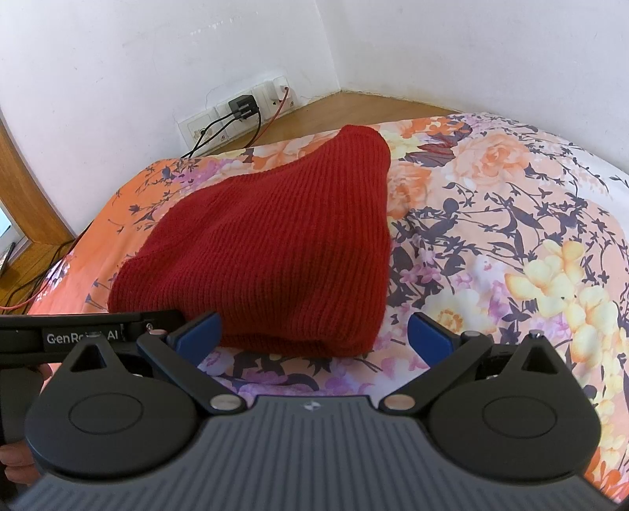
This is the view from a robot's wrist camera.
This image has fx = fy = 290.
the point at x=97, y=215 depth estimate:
49.8 cm.
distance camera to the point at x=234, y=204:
21.9 cm.
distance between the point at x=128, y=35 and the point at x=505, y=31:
69.4 cm.
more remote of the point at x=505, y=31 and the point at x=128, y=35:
The point at x=128, y=35.
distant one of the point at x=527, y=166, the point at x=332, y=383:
The point at x=527, y=166.
